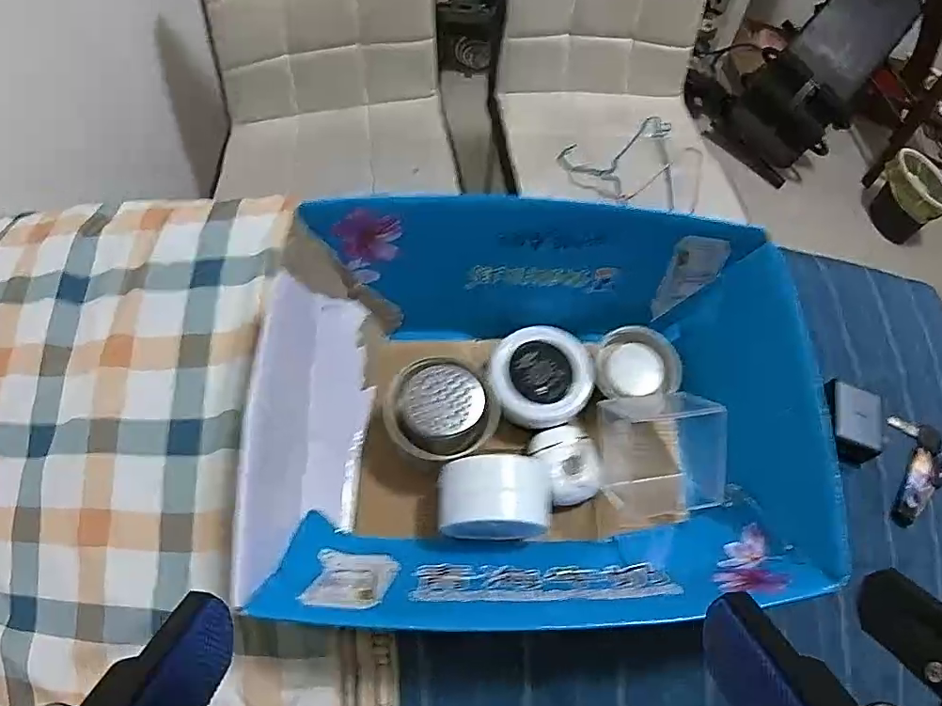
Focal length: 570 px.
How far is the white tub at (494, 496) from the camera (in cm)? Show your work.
Real span ≈ 6.9 cm
Edges: (437, 497), (551, 497)
Span in the image = 551 - 437 = 114 px
Depth = focal length · real span / span in the image = 570 · 6.9 / 114 = 34.5 cm
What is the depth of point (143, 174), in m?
0.904
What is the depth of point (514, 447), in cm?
41.3
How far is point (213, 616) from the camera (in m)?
0.101
